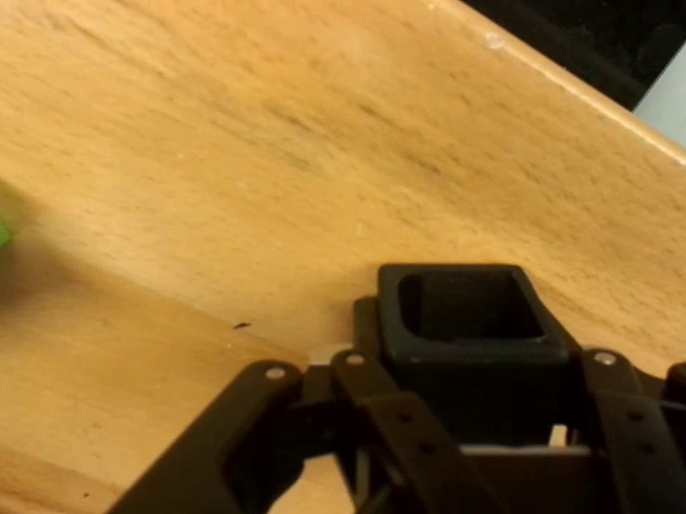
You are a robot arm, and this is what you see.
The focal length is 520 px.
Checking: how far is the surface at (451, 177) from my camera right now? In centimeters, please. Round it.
Roughly 15 centimeters from the viewpoint.
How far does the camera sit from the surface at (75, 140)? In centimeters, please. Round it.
Its depth is about 14 centimeters.
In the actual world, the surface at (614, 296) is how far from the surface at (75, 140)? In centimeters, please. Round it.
Close to 16 centimeters.
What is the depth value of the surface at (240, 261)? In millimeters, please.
Looks like 160 millimeters.
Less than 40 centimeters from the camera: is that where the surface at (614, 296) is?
yes
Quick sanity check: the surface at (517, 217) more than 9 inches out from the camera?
no
